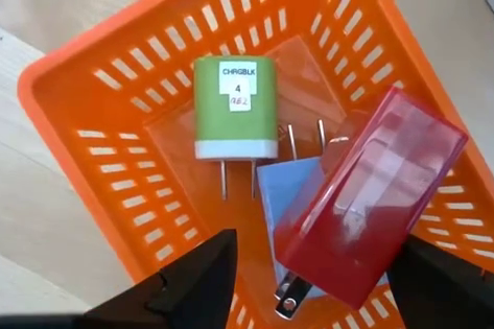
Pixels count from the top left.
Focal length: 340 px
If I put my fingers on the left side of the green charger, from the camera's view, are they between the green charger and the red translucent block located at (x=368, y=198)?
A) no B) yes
A
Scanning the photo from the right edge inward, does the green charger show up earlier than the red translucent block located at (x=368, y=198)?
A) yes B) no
B
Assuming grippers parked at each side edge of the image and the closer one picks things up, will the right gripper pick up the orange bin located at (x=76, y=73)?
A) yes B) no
B
